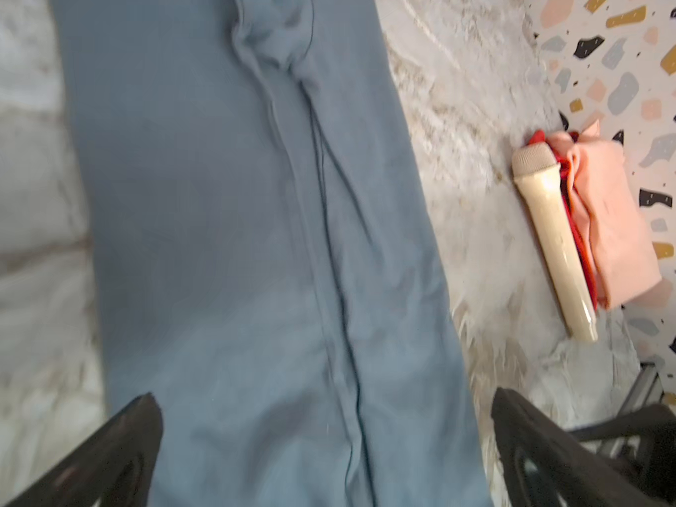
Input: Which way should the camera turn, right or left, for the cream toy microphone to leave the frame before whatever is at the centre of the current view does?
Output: Left.
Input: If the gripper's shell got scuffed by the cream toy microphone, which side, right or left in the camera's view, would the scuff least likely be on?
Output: Left.
